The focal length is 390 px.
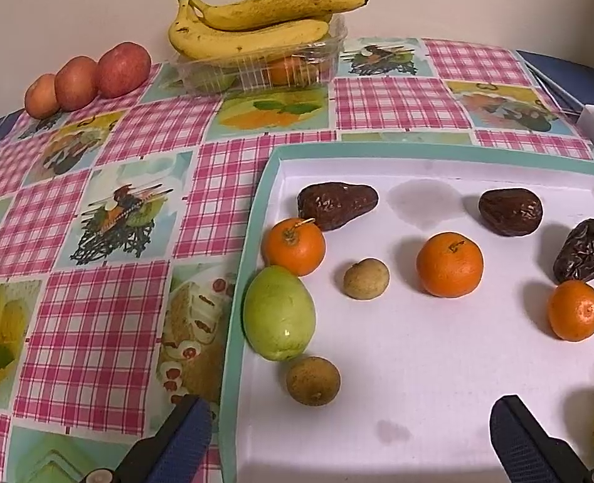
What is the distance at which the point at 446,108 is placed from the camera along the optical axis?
1.120 ft

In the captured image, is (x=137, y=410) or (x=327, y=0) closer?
(x=137, y=410)

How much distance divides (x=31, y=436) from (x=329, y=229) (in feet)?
0.84

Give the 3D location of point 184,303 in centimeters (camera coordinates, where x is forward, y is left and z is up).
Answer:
(24.8, 7.6, -4.0)

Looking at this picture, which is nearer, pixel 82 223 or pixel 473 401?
pixel 473 401

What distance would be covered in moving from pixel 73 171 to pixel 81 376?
239mm

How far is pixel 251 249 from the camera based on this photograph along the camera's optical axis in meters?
0.24

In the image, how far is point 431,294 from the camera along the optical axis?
22.3 centimetres

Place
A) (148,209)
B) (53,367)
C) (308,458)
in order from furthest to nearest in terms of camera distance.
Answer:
(148,209), (53,367), (308,458)

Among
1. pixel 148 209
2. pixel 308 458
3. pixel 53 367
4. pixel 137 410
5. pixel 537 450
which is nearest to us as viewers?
pixel 537 450

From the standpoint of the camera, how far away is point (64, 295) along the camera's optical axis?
0.878ft

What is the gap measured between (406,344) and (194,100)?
1.191 feet

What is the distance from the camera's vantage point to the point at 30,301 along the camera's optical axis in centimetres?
27.0

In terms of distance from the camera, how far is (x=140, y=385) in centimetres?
21.5

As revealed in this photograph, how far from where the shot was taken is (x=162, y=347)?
229 millimetres

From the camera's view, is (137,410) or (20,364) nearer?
(137,410)

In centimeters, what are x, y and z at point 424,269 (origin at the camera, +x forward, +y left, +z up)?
(21.0, -7.2, -1.5)

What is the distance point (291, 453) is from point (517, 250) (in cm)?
19.7

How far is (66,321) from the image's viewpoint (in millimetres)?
252

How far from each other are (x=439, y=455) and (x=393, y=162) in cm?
20.7

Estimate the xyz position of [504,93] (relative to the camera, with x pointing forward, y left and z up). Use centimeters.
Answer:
(37.5, -23.0, 17.9)

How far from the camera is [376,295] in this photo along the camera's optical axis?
8.61 inches

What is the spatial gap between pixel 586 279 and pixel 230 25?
0.42m
